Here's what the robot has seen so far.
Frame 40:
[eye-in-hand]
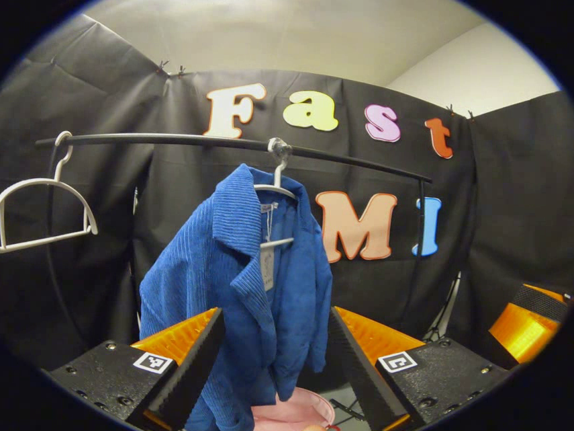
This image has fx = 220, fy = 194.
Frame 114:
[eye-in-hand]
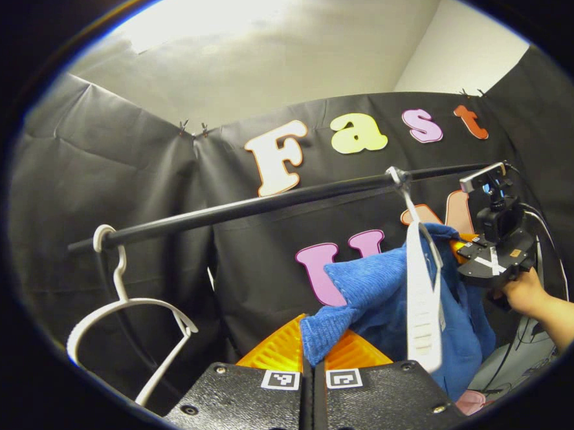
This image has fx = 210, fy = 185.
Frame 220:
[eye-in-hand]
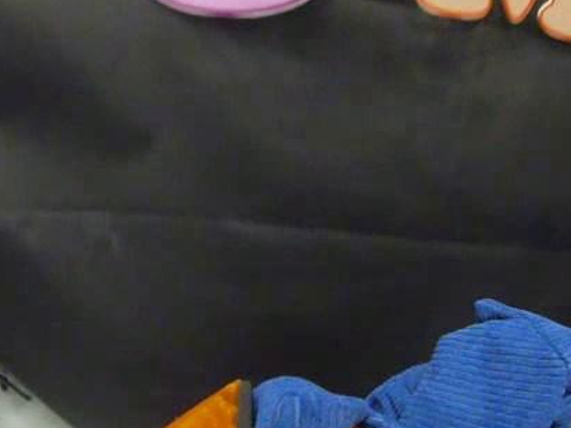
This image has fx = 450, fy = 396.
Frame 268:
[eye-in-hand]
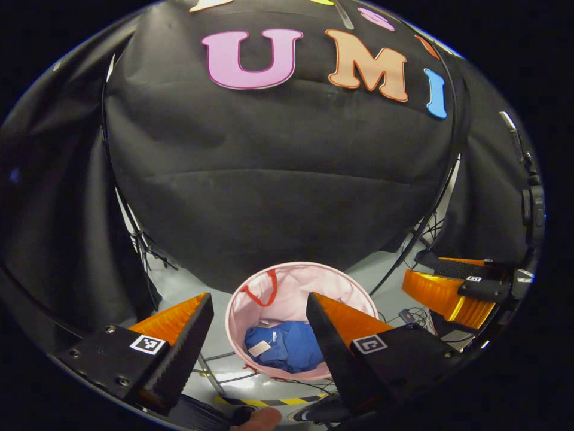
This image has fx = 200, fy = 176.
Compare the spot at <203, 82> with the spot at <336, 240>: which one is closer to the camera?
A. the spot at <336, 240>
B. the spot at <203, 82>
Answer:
B.
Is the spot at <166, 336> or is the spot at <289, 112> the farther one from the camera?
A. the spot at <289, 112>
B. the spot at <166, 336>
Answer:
A.
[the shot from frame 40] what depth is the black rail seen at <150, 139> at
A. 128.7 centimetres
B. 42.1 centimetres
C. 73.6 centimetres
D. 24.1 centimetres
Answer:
D.
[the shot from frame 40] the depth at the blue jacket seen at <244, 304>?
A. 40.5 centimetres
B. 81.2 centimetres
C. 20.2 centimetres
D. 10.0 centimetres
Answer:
C.
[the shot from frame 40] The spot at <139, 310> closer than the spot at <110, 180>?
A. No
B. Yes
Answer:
A.
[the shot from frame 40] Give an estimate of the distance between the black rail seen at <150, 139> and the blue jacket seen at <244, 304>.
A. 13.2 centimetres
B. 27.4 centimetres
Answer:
B.
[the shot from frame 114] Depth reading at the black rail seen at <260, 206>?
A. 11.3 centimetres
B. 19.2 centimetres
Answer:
B.
